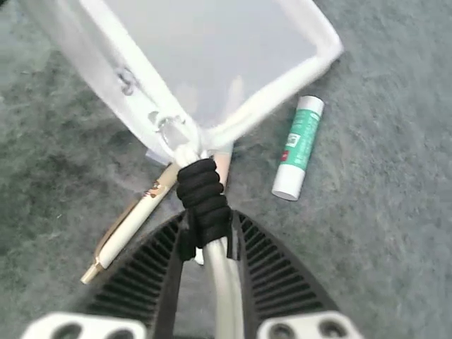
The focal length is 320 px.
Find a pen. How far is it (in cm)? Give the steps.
Pixel: (131, 229)
Endpoints: (120, 216), (137, 230)
Apparent size = sqrt((137 - 120)**2 + (230 - 216)**2) = 22 px
Real size ~ 1.4 cm
Distance = focal length * real size / apparent size = 320 * 1.4 / 22 = 20.4 cm
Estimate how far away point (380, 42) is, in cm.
30.2
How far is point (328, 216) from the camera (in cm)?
25.1
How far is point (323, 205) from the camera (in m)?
0.252
